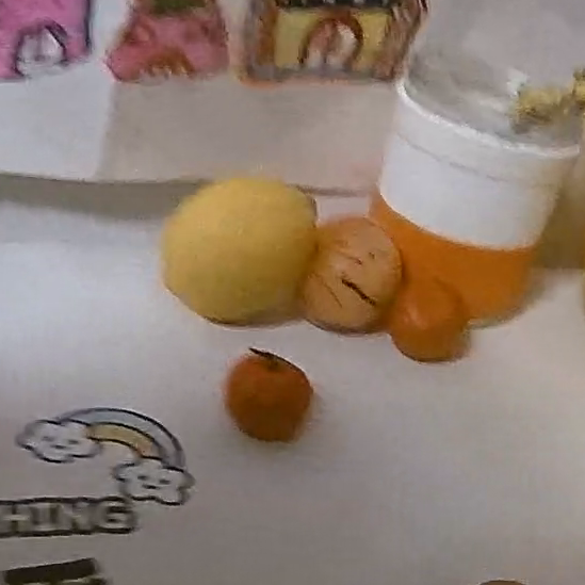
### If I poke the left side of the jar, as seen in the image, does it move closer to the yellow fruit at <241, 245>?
no

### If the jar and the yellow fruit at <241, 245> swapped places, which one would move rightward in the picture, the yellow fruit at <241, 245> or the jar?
the yellow fruit

